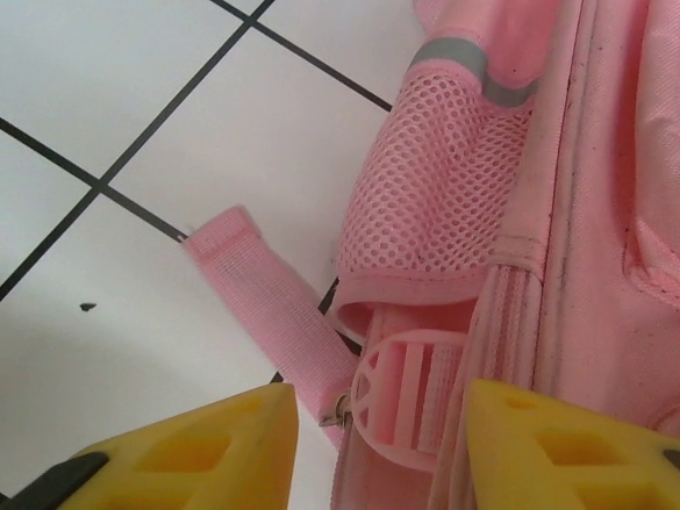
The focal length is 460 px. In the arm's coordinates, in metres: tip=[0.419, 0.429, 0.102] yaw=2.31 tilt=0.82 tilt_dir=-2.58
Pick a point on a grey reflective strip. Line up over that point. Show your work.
Grey reflective strip: pixel (458, 50)
Spot straight below the gripper: (360, 404)
Gap right in the picture ≈ 0.030 m
Gap up in the picture ≈ 0.106 m
Picture right, in the arm's axes = (cos(yaw), sin(yaw)) = (cos(2.31), sin(2.31)) = (-0.674, 0.739)
Picture up, in the arm's axes = (-sin(yaw), cos(yaw)) = (-0.739, -0.674)
Move = gap right × picture right + gap up × picture up = 0.030 × (-0.674, 0.739) + 0.106 × (-0.739, -0.674) = (-0.099, -0.049) m
New position = tip + move = (0.419, 0.429) + (-0.099, -0.049) = (0.320, 0.380) m
Length of the move = √((-0.099)² + (-0.049)²) = 0.110 m
Lined up already (within 0.02 m)? 0.110 ≥ 0.02, so no
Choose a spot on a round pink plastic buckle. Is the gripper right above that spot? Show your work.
Round pink plastic buckle: pixel (403, 379)
Spot straight below the gripper: (360, 404)
Gap right in the picture ≈ 0.011 m
Gap up in the picture ≈ 0.006 m
Picture right, in the arm's axes = (cos(yaw), sin(yaw)) = (cos(2.31), sin(2.31)) = (-0.674, 0.739)
Picture up, in the arm's axes = (-sin(yaw), cos(yaw)) = (-0.739, -0.674)
Move = gap right × picture right + gap up × picture up = 0.011 × (-0.674, 0.739) + 0.006 × (-0.739, -0.674) = (-0.012, 0.004) m
New position = tip + move = (0.419, 0.429) + (-0.012, 0.004) = (0.407, 0.433) m
Length of the move = √((-0.012)² + 0.004²) = 0.013 m
Lined up (within 0.02 m)? 0.013 < 0.02, so yes
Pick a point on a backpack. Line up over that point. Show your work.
Backpack: pixel (543, 230)
Spot straight below the gripper: (360, 404)
Gap right in the picture ≈ 0.041 m
Gap up in the picture ≈ 0.039 m
Picture right, in the arm's axes = (cos(yaw), sin(yaw)) = (cos(2.31), sin(2.31)) = (-0.674, 0.739)
Picture up, in the arm's axes = (-sin(yaw), cos(yaw)) = (-0.739, -0.674)
Move = gap right × picture right + gap up × picture up = 0.041 × (-0.674, 0.739) + 0.039 × (-0.739, -0.674) = (-0.056, 0.004) m
New position = tip + move = (0.419, 0.429) + (-0.056, 0.004) = (0.363, 0.433) m
Length of the move = √((-0.056)² + 0.004²) = 0.056 m
Lined up already (within 0.02 m)? 0.056 ≥ 0.02, so no
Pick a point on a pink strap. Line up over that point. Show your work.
Pink strap: pixel (259, 288)
Spot straight below the gripper: (360, 404)
Gap right in the picture ≈ -0.032 m
Gap up in the picture ≈ 0.042 m
Picture right, in the arm's axes = (cos(yaw), sin(yaw)) = (cos(2.31), sin(2.31)) = (-0.674, 0.739)
Picture up, in the arm's axes = (-sin(yaw), cos(yaw)) = (-0.739, -0.674)
Move = gap right × picture right + gap up × picture up = -0.032 × (-0.674, 0.739) + 0.042 × (-0.739, -0.674) = (-0.009, -0.052) m
New position = tip + move = (0.419, 0.429) + (-0.009, -0.052) = (0.410, 0.377) m
Length of the move = √((-0.009)² + (-0.052)²) = 0.053 m
Lined up already (within 0.02 m)? 0.053 ≥ 0.02, so no
